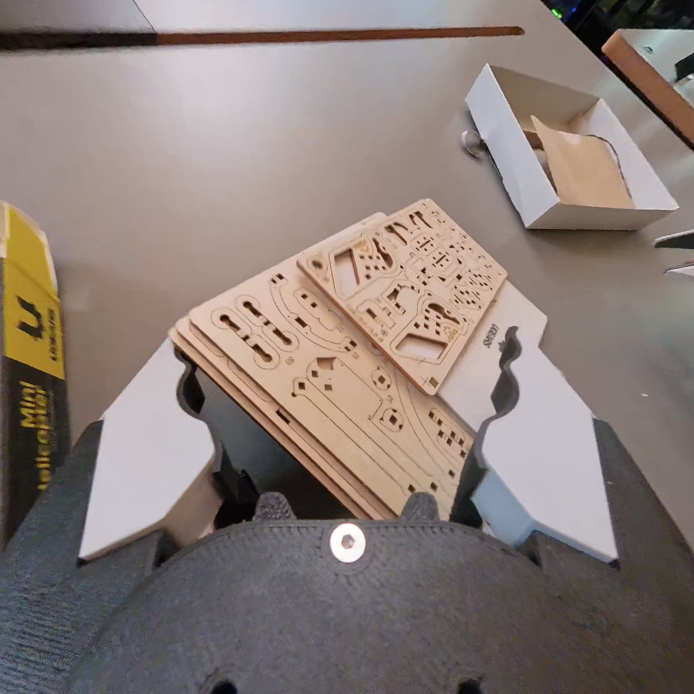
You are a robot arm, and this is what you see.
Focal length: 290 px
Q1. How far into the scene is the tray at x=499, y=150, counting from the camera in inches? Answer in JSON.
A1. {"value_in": 11.1}

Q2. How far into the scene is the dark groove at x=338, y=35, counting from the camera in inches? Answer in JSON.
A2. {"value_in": 11.6}

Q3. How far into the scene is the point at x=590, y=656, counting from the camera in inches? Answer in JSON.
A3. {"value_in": 1.5}

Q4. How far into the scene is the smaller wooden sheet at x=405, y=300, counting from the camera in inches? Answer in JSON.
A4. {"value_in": 6.2}

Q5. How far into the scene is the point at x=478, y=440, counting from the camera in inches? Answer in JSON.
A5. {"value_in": 2.8}

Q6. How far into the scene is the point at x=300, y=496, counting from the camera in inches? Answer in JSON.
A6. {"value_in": 5.5}

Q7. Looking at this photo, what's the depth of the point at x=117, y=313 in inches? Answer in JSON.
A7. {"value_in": 5.8}

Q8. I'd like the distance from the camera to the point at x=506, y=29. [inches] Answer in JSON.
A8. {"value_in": 17.0}

